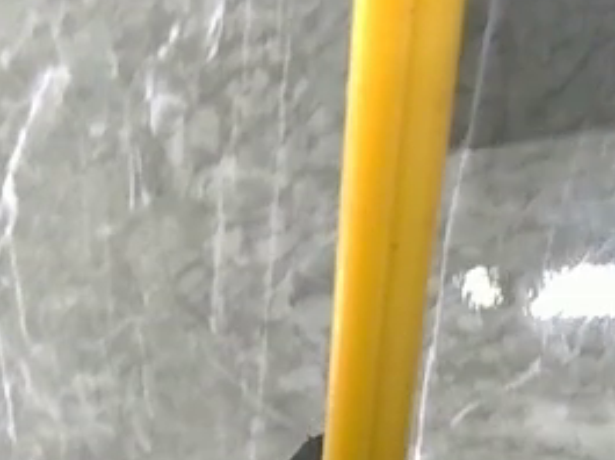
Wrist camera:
The spot at pixel x=606, y=442 sits 10 inches from the camera.
Of the two, the spot at pixel x=80, y=396 and the spot at pixel x=502, y=133, the one nearest the camera is the spot at pixel x=502, y=133.
The spot at pixel x=530, y=196 lies at roughly 10 inches from the camera.
For the spot at pixel x=73, y=68 versus the spot at pixel x=458, y=112, the deeper object is the spot at pixel x=73, y=68.
